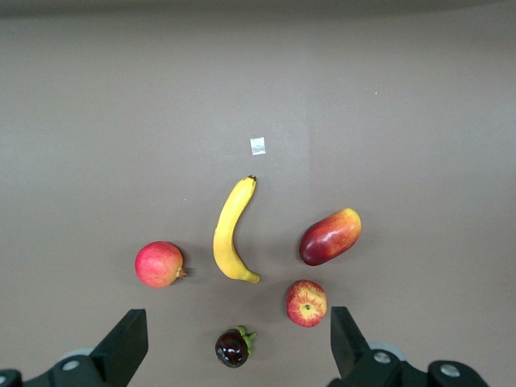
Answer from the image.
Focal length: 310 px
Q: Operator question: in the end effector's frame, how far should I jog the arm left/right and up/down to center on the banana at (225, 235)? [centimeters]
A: 5.1 left / 3.5 down
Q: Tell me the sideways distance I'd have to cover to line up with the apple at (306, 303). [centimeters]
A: 8.5 right
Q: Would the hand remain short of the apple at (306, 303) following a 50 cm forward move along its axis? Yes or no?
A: No
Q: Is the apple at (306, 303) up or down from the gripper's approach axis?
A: down
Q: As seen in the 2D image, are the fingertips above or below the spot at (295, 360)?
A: Above
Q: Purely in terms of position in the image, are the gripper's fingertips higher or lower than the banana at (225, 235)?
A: Lower
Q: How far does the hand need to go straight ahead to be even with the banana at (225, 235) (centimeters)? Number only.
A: 37.0
